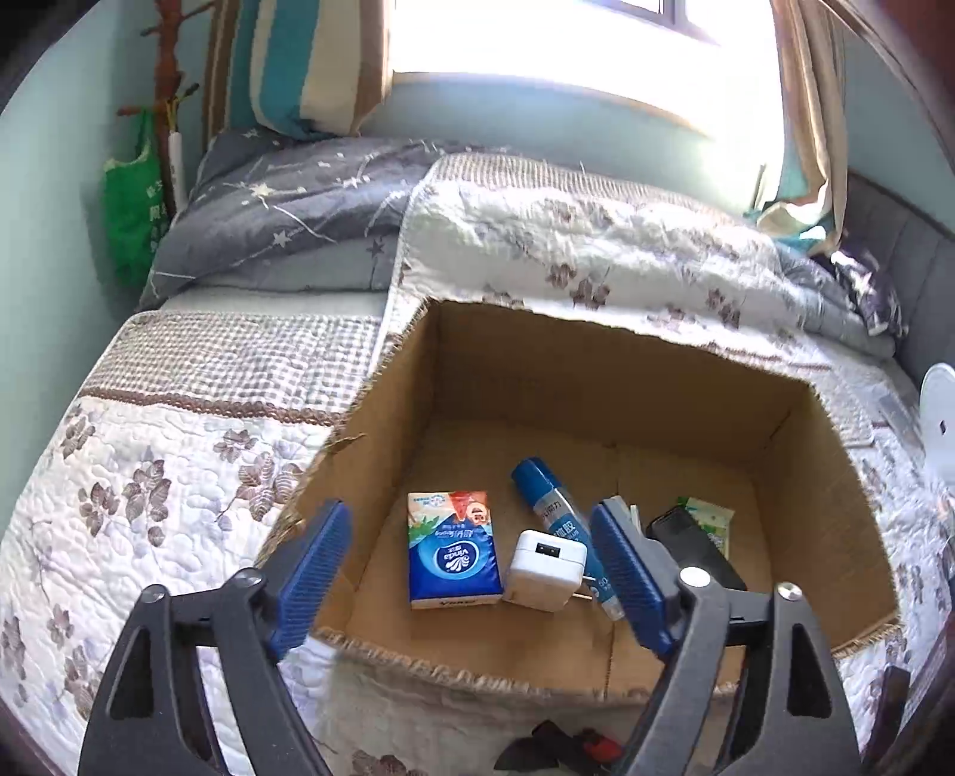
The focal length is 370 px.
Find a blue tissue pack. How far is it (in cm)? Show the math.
Position in the image: (451, 553)
Edges: (408, 550), (495, 548)
Span in the image = sqrt((495 - 408)**2 + (550 - 548)**2) = 87 px
Physical span ~ 5.2 cm
Depth = focal length * physical span / span in the image = 370 * 5.2 / 87 = 22.1 cm
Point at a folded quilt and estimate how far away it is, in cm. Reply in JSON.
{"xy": [597, 251], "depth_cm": 52.0}
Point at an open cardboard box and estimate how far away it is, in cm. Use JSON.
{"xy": [597, 657], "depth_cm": 18.2}
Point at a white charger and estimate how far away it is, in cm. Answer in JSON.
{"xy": [545, 570], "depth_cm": 17.2}
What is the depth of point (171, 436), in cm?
28.3
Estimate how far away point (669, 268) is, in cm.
52.2
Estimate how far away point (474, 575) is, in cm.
19.6
